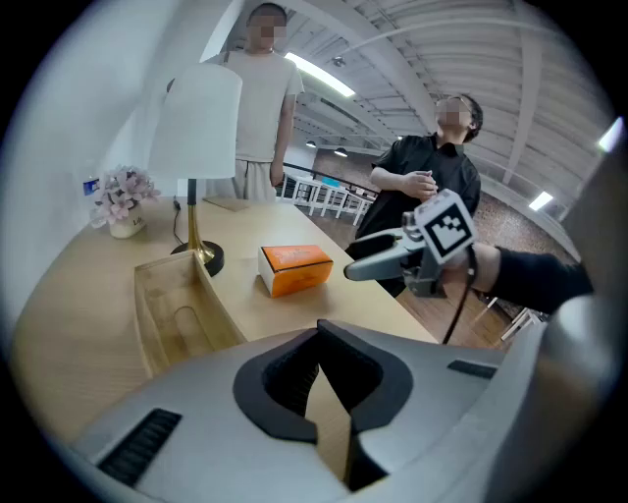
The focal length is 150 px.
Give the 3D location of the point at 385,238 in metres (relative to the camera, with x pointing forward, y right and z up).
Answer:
(0.252, 0.126, 0.023)

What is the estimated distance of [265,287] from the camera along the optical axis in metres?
0.31

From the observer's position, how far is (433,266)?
0.16 meters

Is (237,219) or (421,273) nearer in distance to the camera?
(421,273)

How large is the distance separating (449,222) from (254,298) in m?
0.34

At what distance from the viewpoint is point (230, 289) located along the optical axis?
0.27 metres

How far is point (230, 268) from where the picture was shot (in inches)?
12.60

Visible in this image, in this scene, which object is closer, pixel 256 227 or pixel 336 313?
pixel 336 313

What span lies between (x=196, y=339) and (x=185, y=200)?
25.82 inches

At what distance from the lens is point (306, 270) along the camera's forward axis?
0.991ft

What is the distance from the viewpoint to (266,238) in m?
0.48

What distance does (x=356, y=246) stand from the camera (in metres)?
0.29

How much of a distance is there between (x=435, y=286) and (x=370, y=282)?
261 millimetres

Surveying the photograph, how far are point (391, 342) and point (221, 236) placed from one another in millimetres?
484

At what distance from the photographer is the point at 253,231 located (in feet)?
1.62

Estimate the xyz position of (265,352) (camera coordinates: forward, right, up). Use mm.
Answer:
(68, -27, -54)

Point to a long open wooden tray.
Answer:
(178,314)

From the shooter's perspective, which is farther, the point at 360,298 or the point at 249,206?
the point at 249,206
